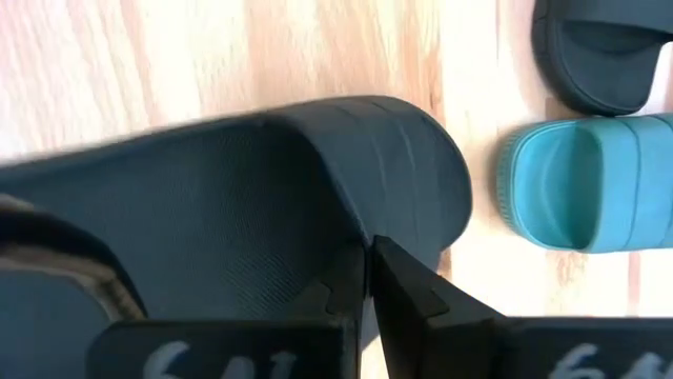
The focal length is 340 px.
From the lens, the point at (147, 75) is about 20.4 cm away.
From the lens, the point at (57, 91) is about 19.5 cm away.
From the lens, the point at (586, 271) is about 30.0 cm away.
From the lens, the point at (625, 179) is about 22.9 cm away.
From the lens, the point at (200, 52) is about 20.8 cm away.
